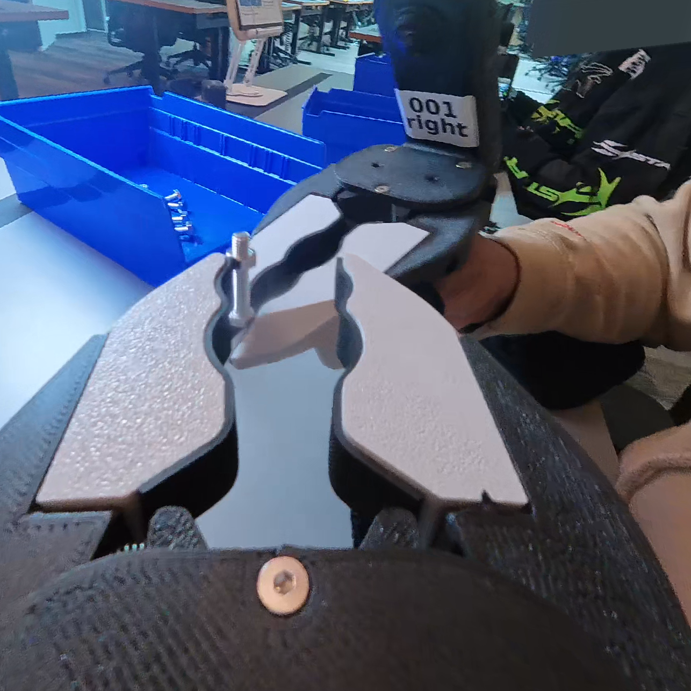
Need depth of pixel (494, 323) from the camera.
30.7 cm.
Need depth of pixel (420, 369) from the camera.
9.0 cm.
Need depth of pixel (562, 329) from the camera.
34.2 cm.
